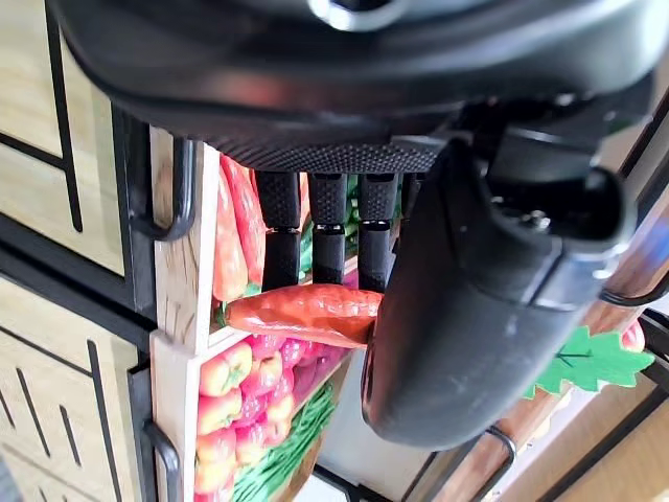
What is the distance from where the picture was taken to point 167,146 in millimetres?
246

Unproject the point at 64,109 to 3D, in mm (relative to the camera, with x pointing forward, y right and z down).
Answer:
(296, -272, -149)

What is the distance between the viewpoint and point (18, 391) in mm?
557

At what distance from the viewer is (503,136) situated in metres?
0.05

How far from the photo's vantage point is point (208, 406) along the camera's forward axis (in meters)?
0.40

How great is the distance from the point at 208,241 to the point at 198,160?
0.07m

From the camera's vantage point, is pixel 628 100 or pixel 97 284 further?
pixel 97 284

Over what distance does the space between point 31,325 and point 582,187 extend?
64.6cm

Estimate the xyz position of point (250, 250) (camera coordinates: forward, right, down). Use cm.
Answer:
(32.4, -10.3, -1.6)

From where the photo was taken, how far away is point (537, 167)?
52mm

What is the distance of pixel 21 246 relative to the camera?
40.4cm

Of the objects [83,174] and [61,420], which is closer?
[83,174]

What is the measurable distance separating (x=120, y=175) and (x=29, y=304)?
1.064 feet

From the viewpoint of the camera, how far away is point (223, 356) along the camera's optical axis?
37.9 cm

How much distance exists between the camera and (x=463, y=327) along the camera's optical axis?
0.06 meters

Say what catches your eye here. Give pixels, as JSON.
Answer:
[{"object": "carrot", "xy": [303, 314]}]
